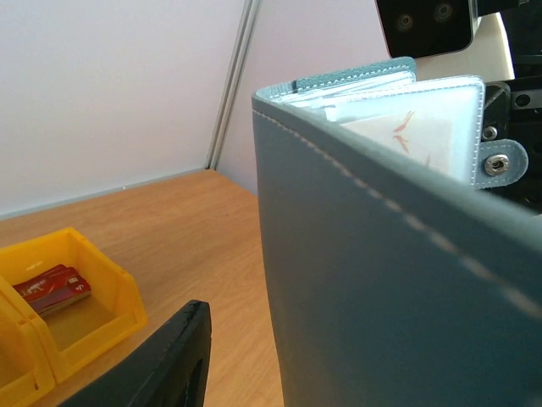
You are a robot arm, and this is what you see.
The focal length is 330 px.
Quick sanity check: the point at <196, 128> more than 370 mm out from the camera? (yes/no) yes
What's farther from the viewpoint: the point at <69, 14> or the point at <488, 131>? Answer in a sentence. I think the point at <69, 14>.
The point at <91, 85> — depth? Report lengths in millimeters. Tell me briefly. Looks like 607 mm.
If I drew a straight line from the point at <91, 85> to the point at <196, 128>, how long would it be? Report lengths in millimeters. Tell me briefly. Approximately 326 mm.
